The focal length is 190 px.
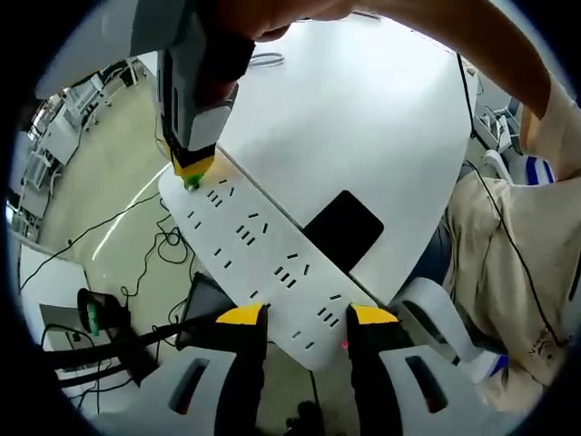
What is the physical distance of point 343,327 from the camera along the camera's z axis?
119 millimetres

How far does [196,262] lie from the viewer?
82.8cm

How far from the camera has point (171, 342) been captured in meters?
0.678

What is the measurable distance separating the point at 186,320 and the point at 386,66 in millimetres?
1152

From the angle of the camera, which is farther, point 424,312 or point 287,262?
point 424,312

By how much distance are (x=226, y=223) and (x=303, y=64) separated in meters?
0.280

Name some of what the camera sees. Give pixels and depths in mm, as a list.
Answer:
- power strip [259,259]: 131 mm
- white table [381,136]: 192 mm

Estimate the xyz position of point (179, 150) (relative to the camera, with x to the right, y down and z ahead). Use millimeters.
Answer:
(-77, -42, 95)

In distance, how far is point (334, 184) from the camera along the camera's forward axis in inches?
6.55

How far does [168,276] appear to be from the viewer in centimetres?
79.1

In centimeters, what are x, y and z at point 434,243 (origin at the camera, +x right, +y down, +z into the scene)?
(25.2, 4.9, 30.3)

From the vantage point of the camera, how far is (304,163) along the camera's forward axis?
0.171 meters

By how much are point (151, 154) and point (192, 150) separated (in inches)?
57.60

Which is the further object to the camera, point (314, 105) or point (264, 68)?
point (264, 68)

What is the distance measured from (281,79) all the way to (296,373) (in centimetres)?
107.9

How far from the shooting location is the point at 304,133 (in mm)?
183

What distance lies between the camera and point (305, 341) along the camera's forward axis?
0.116m

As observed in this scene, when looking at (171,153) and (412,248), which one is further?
(412,248)
